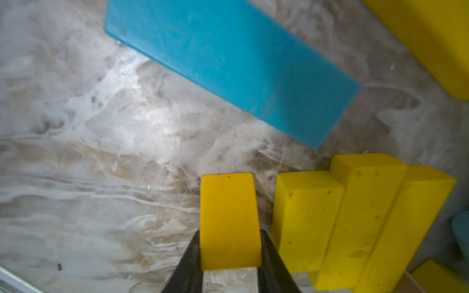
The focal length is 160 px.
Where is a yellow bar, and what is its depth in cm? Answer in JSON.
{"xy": [230, 230], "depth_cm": 8.0}
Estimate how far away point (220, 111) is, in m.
0.078
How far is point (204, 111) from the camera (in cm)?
7.8
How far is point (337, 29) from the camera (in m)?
0.069
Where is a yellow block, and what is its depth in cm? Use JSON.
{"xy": [308, 192], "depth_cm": 8.0}
